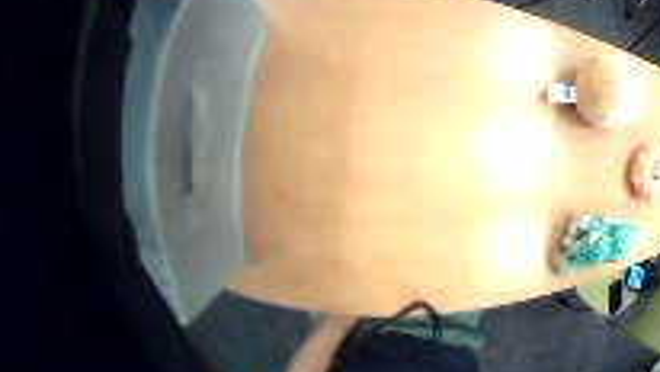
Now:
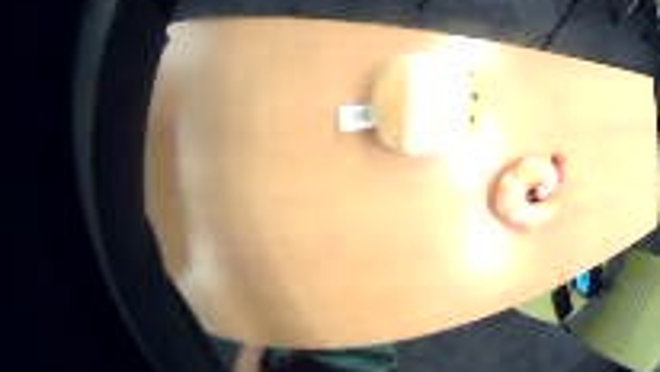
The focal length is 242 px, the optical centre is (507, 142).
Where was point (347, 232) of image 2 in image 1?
[540, 184]
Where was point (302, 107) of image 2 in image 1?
[521, 78]
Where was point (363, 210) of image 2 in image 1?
[554, 167]
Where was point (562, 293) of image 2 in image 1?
[615, 287]
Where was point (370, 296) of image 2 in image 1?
[541, 244]
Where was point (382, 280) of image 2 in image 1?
[554, 230]
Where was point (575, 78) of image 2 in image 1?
out of view
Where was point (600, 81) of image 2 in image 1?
out of view
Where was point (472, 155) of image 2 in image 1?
[619, 137]
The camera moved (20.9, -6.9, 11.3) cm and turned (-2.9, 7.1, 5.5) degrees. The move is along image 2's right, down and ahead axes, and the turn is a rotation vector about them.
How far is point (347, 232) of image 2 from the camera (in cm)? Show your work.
Same point in image 1: (540, 184)
Lens distortion: too large to triangulate
Depth: about 25.6 cm
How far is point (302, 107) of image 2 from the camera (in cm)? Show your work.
Same point in image 1: (521, 78)
Lens distortion: too large to triangulate
Depth: about 22.9 cm
